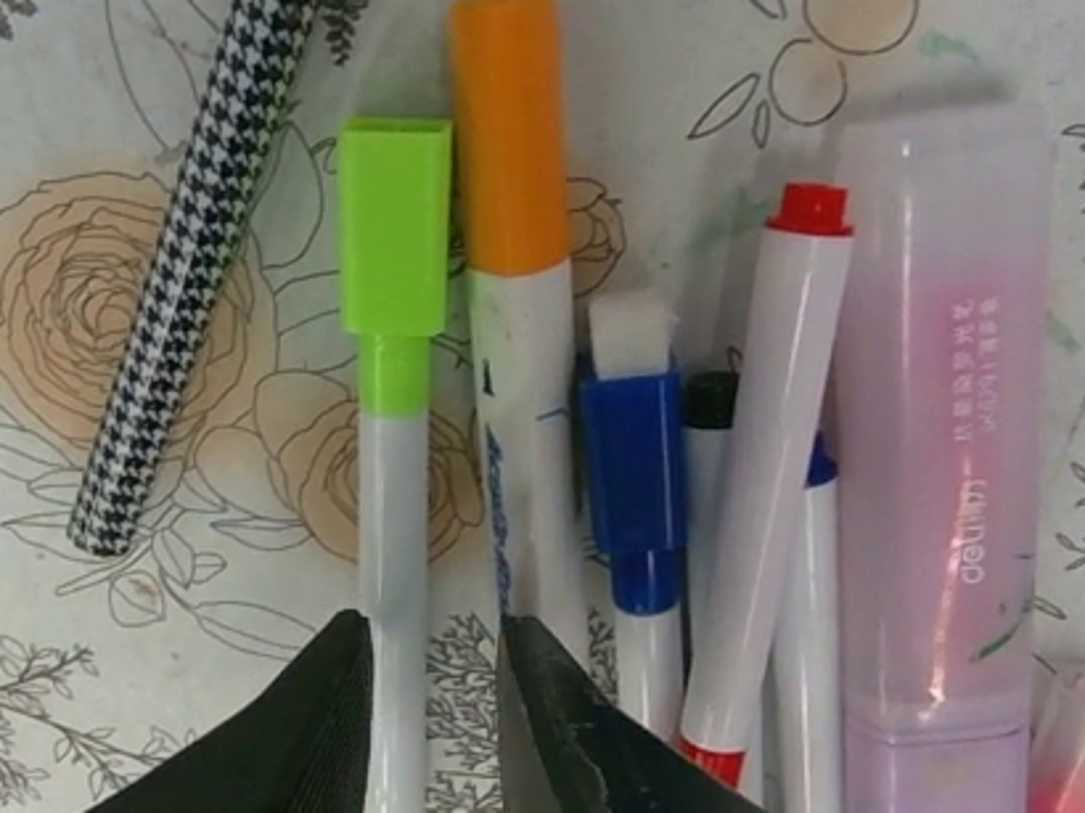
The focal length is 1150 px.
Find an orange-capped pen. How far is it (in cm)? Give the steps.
Pixel: (514, 170)
Edge pixels: (473, 330), (573, 324)
Span in pixels = sqrt((573 - 473)^2 + (330 - 324)^2) = 100 px
Physical span: about 1.2 cm
Depth = focal length * physical span / span in pixels = 1150 * 1.2 / 100 = 13.8 cm
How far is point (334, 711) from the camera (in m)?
0.111
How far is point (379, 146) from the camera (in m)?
0.128
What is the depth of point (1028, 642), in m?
0.147
